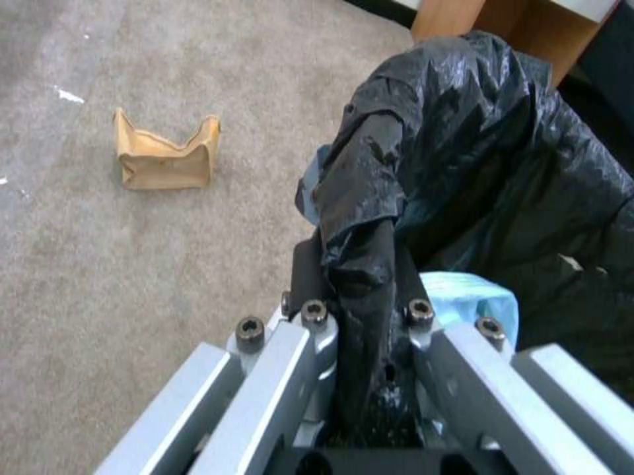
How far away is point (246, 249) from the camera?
1.762 feet

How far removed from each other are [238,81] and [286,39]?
228 millimetres

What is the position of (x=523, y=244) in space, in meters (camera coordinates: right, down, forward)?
(0.130, 0.004, 0.201)

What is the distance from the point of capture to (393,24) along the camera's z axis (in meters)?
1.18

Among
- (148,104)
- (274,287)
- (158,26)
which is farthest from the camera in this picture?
(158,26)

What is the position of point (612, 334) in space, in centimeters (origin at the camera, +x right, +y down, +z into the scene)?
(18.0, 4.5, 19.5)

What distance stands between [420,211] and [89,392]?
411mm

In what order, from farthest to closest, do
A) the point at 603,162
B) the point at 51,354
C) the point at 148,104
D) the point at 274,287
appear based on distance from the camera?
the point at 148,104 > the point at 274,287 > the point at 51,354 > the point at 603,162

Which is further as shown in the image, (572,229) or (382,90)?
(572,229)

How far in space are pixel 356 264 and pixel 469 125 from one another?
0.09 metres

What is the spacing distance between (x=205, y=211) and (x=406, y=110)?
0.48 metres

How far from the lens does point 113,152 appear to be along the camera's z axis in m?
0.55

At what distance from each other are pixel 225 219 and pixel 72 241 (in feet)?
0.71

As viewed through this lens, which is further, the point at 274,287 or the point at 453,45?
the point at 274,287

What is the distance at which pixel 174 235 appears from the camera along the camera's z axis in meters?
0.51

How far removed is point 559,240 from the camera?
19.6 cm

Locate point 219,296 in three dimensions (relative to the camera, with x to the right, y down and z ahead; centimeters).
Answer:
(-14.7, 6.8, 48.4)

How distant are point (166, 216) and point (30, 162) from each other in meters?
0.21

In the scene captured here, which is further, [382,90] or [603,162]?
[603,162]

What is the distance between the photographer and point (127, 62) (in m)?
0.66

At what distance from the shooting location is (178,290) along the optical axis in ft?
1.54

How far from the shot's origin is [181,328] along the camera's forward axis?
446 mm

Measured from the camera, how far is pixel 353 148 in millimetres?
113
